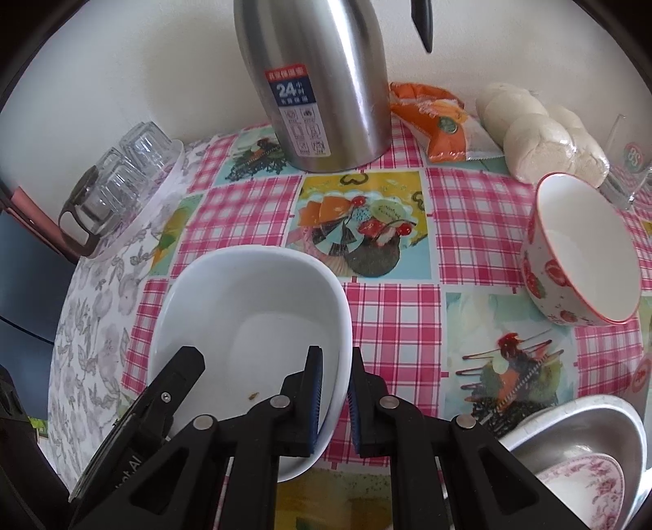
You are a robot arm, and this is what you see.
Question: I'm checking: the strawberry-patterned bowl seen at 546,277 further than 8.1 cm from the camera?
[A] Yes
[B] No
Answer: [A]

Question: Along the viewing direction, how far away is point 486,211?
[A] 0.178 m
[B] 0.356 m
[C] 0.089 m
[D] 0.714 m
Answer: [A]

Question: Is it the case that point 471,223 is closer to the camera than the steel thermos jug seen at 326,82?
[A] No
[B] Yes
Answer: [A]

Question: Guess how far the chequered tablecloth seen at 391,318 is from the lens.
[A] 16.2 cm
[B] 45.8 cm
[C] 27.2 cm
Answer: [A]

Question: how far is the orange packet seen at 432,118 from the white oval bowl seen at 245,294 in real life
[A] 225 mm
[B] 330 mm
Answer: [A]

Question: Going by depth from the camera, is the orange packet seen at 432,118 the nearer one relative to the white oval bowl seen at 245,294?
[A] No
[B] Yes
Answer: [A]

